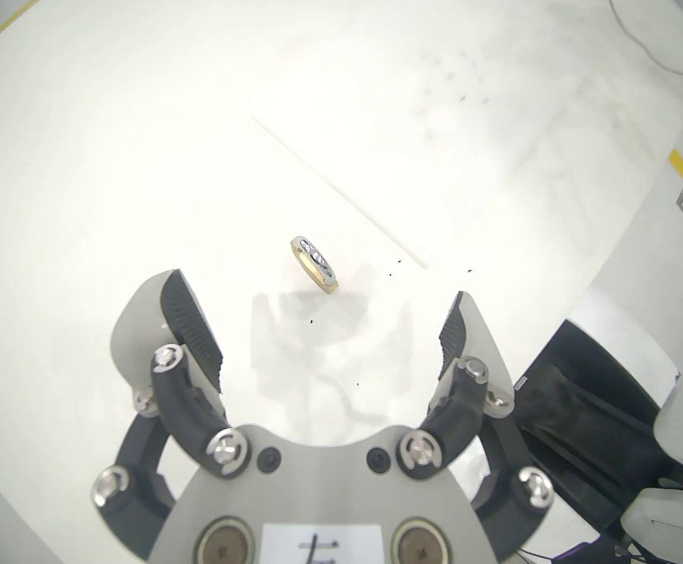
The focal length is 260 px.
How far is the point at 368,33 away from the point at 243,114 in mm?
142

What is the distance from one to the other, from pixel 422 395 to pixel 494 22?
37.2 centimetres

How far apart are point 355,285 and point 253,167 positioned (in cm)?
12.9

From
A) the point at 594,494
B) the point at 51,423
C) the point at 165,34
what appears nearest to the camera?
the point at 51,423

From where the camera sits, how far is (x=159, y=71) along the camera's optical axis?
206 mm

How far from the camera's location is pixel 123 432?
188 mm

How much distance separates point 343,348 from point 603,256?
0.271 metres

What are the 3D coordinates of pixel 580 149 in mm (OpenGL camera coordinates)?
(239, 132, -252)

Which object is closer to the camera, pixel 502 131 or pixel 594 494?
pixel 502 131

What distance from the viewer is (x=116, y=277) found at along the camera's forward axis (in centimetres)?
19.3

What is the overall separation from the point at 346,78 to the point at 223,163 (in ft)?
0.438

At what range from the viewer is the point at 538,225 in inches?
9.47

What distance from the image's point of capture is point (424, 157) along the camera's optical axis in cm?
22.9

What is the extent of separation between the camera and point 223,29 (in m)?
0.215

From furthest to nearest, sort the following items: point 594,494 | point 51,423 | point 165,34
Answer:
point 594,494, point 165,34, point 51,423

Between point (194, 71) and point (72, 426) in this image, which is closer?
point (72, 426)

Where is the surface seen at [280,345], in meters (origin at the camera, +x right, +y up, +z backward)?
(-0.048, -0.051, -0.207)

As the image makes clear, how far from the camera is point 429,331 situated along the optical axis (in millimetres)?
223

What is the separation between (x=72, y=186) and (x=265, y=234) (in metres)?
0.167

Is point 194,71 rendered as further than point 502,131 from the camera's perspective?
No

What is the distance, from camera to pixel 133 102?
0.201m

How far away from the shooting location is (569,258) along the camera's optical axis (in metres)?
0.244

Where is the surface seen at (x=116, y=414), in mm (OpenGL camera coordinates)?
(-178, -105, -188)
